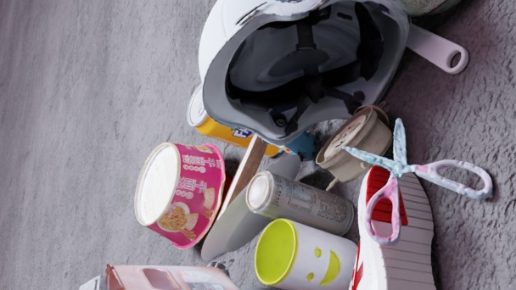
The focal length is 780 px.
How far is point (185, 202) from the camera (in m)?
1.204
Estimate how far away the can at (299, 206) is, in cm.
97.0
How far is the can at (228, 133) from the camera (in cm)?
114.6
